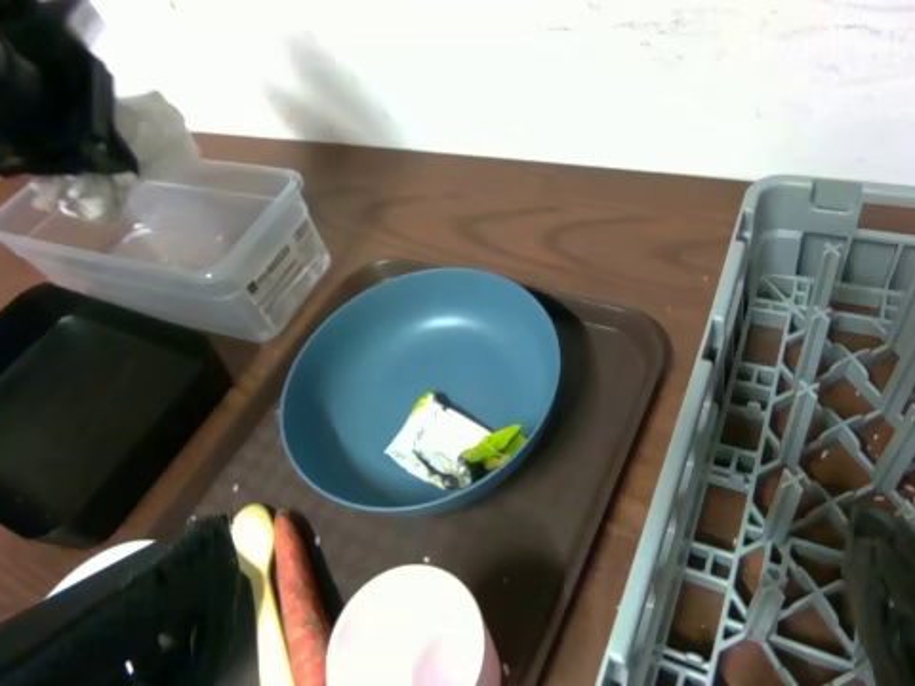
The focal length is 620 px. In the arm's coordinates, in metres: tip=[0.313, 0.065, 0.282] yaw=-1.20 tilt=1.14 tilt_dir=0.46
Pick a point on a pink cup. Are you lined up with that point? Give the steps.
Pink cup: at (408, 639)
Going straight down, the gripper lands: below the picture
Gap right in the picture ≈ -0.099 m
Gap up in the picture ≈ 0.044 m
Picture right, in the arm's axes = (cos(yaw), sin(yaw)) = (cos(-1.20), sin(-1.20)) = (0.362, -0.932)
Picture up, in the arm's axes = (-sin(yaw), cos(yaw)) = (0.932, 0.362)
Move = gap right × picture right + gap up × picture up = -0.099 × (0.362, -0.932) + 0.044 × (0.932, 0.362) = (0.005, 0.108) m
Target = tip + move = (0.313, 0.065) + (0.005, 0.108) = (0.318, 0.173) m
Distance to move = √(0.005² + 0.108²) = 0.108 m
Lined up (within 0.02 m)? 0.108 ≥ 0.02, so no
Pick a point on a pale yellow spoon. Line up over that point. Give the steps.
Pale yellow spoon: at (252, 523)
Going straight down, the gripper lands: below the picture
Gap right in the picture ≈ -0.252 m
Gap up in the picture ≈ 0.143 m
Picture right, in the arm's axes = (cos(yaw), sin(yaw)) = (cos(-1.20), sin(-1.20)) = (0.362, -0.932)
Picture up, in the arm's axes = (-sin(yaw), cos(yaw)) = (0.932, 0.362)
Move = gap right × picture right + gap up × picture up = -0.252 × (0.362, -0.932) + 0.143 × (0.932, 0.362) = (0.042, 0.287) m
Target = tip + move = (0.313, 0.065) + (0.042, 0.287) = (0.355, 0.352) m
Distance to move = √(0.042² + 0.287²) = 0.290 m
Lined up before moving (within 0.02 m)? 0.290 ≥ 0.02, so no
